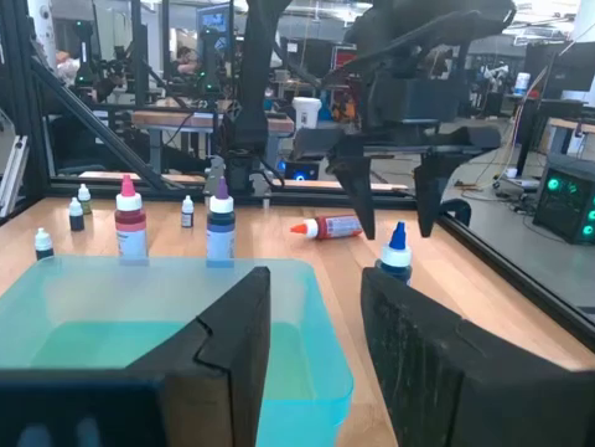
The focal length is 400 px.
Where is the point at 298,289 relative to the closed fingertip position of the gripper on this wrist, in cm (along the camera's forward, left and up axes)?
(29.4, 0.6, -4.8)

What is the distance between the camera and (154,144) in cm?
201.6

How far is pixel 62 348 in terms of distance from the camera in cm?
34.8

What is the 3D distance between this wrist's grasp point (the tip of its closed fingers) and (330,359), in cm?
18.8

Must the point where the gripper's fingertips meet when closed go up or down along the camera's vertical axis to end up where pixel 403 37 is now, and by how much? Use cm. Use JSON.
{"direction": "up", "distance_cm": 17.4}

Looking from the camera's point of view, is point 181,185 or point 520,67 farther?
point 520,67

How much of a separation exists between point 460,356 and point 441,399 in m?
0.01

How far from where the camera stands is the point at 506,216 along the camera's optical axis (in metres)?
3.36

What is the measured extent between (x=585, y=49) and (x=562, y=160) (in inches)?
39.53

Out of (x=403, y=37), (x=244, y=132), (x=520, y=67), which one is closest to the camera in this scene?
(x=403, y=37)

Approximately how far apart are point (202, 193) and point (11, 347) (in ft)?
1.56

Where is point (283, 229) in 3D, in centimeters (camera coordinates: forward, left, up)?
(65.9, 2.4, -0.9)

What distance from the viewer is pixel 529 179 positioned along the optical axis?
3626mm

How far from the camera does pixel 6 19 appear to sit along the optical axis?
60.0 centimetres

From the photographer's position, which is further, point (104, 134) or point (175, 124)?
point (175, 124)

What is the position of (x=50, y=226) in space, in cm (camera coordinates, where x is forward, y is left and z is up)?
(59.2, 37.3, -0.5)

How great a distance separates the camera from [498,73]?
423.1 centimetres

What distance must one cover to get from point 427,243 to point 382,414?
383mm

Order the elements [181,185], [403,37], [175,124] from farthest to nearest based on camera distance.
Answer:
[175,124], [181,185], [403,37]

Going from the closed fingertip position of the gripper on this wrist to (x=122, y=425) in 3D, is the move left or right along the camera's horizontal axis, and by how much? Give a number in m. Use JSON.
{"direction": "left", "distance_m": 0.022}

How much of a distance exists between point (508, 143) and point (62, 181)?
3.92m

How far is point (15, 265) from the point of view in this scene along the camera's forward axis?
47.6cm

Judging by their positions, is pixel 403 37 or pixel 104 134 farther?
pixel 104 134

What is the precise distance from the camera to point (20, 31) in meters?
0.61

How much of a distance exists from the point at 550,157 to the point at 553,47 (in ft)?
3.50

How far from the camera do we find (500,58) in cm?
420.2

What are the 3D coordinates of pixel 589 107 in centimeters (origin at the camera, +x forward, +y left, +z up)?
(322.7, -229.3, 91.2)
